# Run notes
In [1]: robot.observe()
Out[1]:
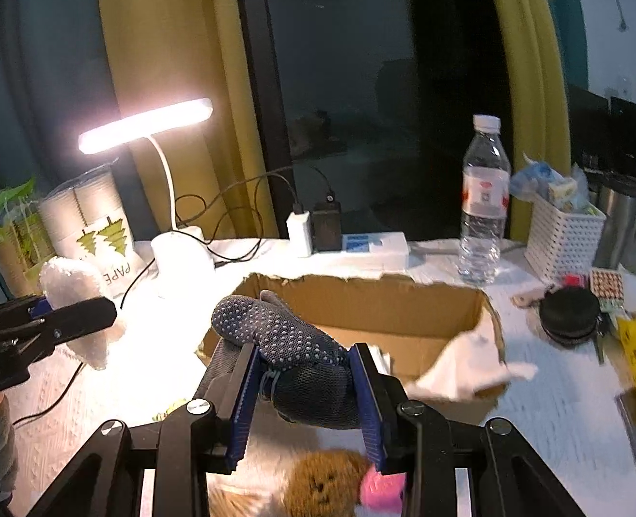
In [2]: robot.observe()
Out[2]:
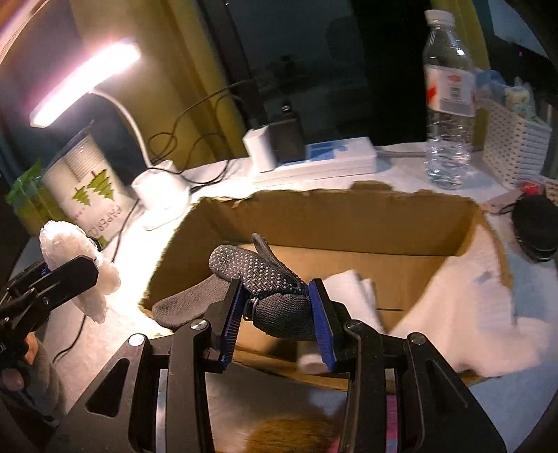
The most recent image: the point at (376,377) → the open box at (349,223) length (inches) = 5.4
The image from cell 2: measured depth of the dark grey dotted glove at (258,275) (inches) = 4.8
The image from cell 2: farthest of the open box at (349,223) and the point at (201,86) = point at (201,86)
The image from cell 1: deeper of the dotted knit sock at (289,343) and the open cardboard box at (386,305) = open cardboard box
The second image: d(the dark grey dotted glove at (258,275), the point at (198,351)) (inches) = 2.4
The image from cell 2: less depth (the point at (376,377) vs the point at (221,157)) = point at (376,377)
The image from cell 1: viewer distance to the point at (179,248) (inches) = 17.4
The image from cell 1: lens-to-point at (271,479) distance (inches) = 7.6
